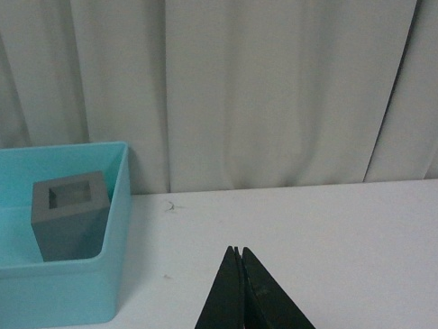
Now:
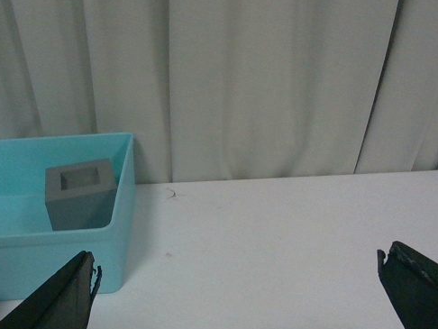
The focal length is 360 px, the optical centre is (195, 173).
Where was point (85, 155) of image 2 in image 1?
[76, 166]
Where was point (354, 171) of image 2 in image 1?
[364, 180]
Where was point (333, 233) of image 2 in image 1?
[343, 251]
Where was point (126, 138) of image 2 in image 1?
[120, 148]
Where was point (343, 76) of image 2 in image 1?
[355, 80]
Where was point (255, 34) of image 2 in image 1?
[260, 36]
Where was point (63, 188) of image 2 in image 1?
[51, 207]
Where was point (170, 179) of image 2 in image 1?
[168, 190]
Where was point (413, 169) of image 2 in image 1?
[426, 176]
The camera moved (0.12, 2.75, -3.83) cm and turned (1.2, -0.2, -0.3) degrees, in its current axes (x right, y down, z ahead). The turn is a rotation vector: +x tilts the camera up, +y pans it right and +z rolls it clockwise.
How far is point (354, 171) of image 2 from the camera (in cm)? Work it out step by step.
Match in image 1: (364, 180)
Lens distortion: small
Without the rotation = (364, 180) rotated by (-1.2, 0.2, 0.3) degrees = (366, 188)
Parallax in y = 188 - 171 = 17 px
Pixels from centre = 188 - 173 = 15 px
Depth = (focal length * move down - pixels from centre * move ahead) / parallax = (360 * 2.75 - 15 * (-3.83)) / 17 = (990 - (-57.45)) / 17 = 1047.45 / 17 = 61.6 cm
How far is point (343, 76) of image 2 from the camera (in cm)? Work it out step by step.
Match in image 1: (355, 80)
Lens distortion: small
Without the rotation = (355, 80) rotated by (-1.2, 0.2, 0.3) degrees = (356, 89)
Parallax in x = 356 - 343 = 13 px
Pixels from centre = 356 - 195 = 161 px
Depth = (focal length * move right - pixels from centre * move ahead) / parallax = (360 * 0.12 - 161 * (-3.83)) / 13 = (43.2 - (-616.63)) / 13 = 659.83 / 13 = 50.8 cm
